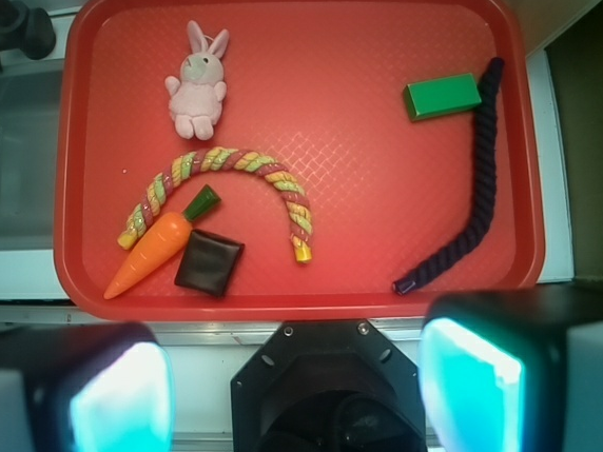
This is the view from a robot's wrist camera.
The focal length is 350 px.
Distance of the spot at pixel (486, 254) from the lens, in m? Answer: About 0.298 meters.
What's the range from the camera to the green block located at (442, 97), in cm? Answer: About 29.6 centimeters.
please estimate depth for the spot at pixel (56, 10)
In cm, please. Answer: About 31.9 centimeters.
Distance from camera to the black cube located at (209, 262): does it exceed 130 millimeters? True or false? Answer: True.
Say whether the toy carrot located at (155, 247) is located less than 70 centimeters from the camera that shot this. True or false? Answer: True.
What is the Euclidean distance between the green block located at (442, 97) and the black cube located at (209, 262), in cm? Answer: About 24.2 centimeters.
